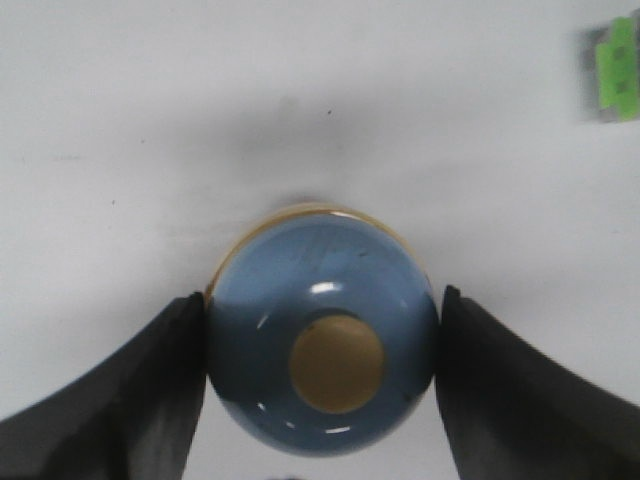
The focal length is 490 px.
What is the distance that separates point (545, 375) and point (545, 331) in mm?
144

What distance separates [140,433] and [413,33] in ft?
0.557

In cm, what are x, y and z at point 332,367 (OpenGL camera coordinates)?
(0.2, -3.1, -10.2)

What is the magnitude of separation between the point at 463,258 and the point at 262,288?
0.121m

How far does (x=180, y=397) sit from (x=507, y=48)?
17.8 cm

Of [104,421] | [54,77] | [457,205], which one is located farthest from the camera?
[457,205]

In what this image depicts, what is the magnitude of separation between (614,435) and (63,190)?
17.9 cm

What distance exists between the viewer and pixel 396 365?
105 mm

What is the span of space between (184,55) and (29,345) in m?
0.120

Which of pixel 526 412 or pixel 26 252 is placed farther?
pixel 26 252

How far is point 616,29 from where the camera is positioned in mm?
171

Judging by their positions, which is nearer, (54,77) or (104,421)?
(104,421)

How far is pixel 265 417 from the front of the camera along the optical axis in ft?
0.343

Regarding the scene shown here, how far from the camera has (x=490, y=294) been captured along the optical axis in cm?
20.4

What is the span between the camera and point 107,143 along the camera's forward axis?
0.181 meters

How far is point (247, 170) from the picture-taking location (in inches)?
7.42

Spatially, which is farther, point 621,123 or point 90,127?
point 621,123

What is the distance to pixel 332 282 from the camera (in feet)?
0.336

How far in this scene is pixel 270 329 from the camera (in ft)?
0.335

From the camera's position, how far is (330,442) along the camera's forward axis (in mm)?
106

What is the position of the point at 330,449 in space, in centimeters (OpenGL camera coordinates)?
(0.2, -5.0, -10.7)

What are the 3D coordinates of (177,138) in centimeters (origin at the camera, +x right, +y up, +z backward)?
(-5.4, 3.0, -18.4)

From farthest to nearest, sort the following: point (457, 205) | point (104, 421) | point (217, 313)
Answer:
point (457, 205) → point (217, 313) → point (104, 421)
